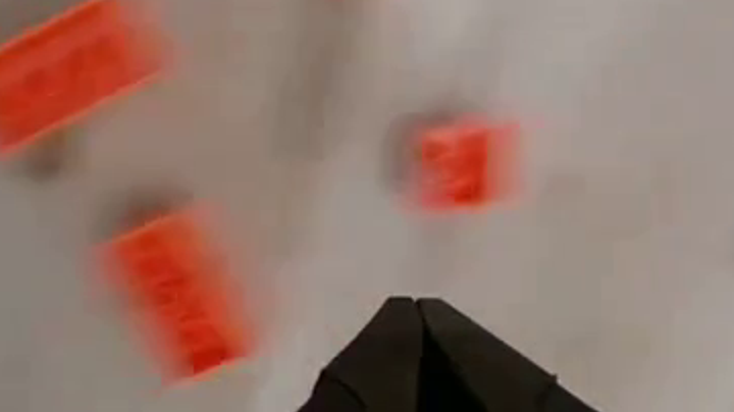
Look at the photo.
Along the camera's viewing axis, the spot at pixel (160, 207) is 0.258 m out.
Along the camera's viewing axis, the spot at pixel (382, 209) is 0.269 m out.
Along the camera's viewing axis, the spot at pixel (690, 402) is 0.318 m out.
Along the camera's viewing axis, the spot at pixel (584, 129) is 0.269 m out.
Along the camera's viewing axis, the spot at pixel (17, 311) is 0.263 m out.
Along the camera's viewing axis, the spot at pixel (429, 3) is 0.246 m out.
